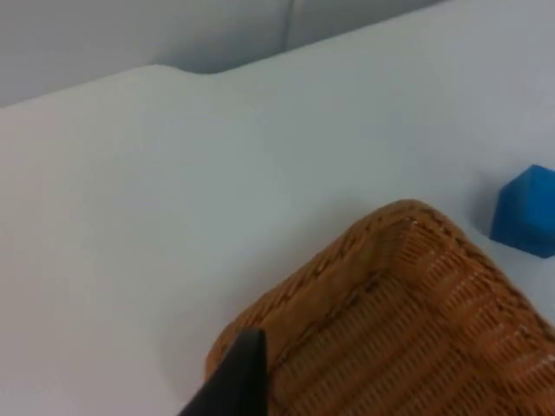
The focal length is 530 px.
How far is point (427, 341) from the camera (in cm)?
37.6
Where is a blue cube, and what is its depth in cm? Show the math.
Pixel: (523, 225)
Endpoints: (522, 173), (522, 250)
Span in the image = 250 - 173 = 77 px
Real span ~ 5.9 cm
Depth = focal length * real span / span in the image = 530 * 5.9 / 77 = 40.6 cm
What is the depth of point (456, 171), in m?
0.443
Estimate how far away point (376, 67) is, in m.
0.473
